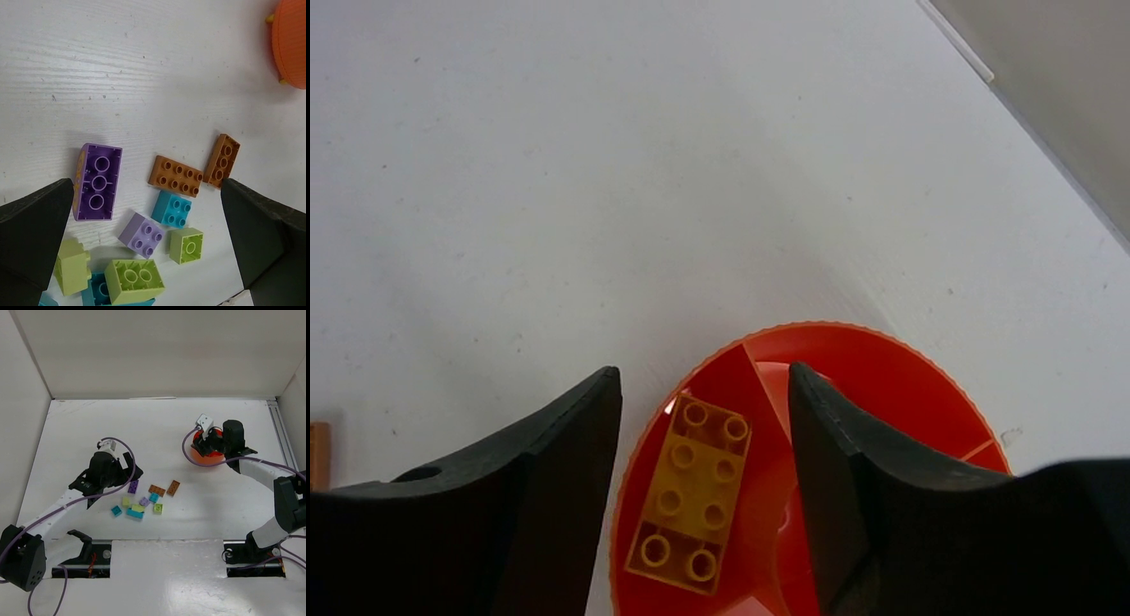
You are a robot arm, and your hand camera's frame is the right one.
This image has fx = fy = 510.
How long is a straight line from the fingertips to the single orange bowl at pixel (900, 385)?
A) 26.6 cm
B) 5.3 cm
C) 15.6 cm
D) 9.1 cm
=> D)
